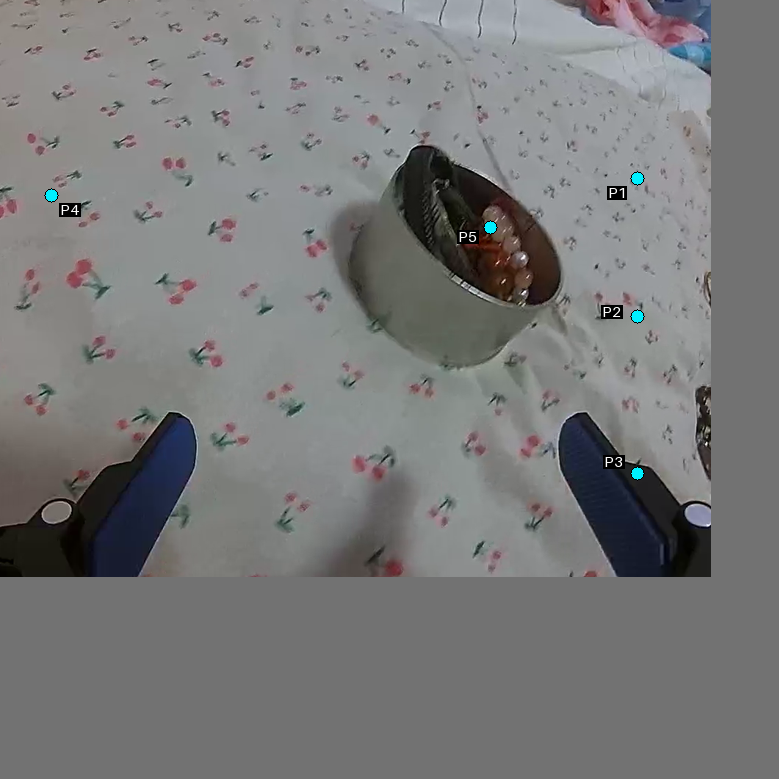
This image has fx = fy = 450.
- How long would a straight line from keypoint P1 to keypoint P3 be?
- Roughly 42.2 centimeters in a straight line.
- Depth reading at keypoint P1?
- Around 39.5 centimeters.
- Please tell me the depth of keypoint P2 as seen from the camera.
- It's roughly 25.9 centimeters from the lens.
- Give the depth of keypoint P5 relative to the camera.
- It's 20.9 centimeters away.
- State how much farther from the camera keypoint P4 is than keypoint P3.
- I'd say 8.9 centimeters.
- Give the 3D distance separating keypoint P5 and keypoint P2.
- Around 14.1 centimeters, point to point.
